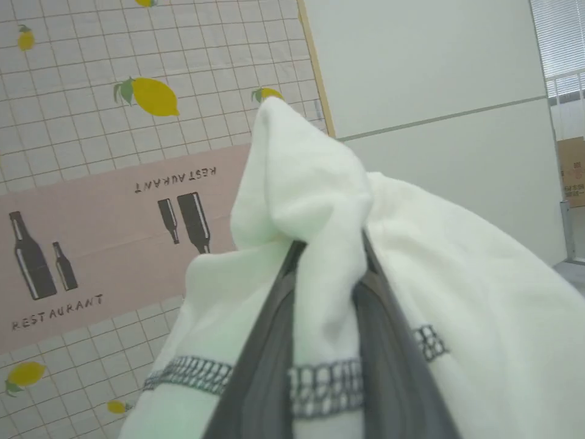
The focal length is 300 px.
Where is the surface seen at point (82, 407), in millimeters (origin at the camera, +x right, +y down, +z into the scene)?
(-488, 438, 726)

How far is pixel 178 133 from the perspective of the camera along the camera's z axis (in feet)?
2.31

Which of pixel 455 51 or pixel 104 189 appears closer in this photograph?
pixel 104 189

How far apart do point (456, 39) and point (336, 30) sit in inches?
14.50

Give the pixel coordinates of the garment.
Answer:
(479,304)

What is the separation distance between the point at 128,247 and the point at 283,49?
60.5 centimetres

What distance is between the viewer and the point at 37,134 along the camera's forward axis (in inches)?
25.06

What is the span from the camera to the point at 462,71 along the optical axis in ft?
2.59

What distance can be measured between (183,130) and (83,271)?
38.3 centimetres

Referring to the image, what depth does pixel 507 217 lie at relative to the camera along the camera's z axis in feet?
3.79

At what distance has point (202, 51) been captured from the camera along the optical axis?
70.4cm

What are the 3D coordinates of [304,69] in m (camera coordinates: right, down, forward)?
(0.029, -0.368, 0.721)

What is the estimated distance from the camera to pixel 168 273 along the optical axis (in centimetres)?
73.3

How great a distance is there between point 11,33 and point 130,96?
0.25 m

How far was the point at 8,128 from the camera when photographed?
62.2 centimetres

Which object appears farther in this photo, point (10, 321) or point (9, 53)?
point (10, 321)

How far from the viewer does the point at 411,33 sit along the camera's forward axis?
732mm

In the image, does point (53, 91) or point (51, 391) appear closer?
point (53, 91)
